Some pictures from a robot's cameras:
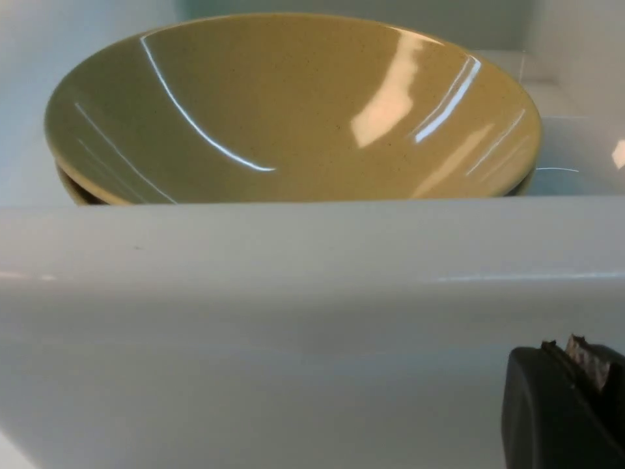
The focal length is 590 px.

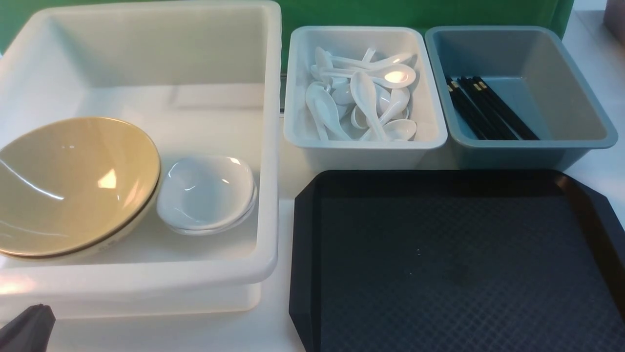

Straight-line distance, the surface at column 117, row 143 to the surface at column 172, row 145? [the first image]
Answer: 39 millimetres.
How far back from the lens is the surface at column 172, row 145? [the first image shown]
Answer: 336 millimetres.
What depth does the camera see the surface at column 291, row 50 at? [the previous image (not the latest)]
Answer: 374 millimetres.
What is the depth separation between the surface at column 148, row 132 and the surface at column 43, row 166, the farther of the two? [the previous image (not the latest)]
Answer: 74 millimetres.
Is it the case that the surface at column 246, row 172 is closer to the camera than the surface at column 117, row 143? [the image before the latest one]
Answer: No.
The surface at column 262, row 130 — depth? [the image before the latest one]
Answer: 369 millimetres.
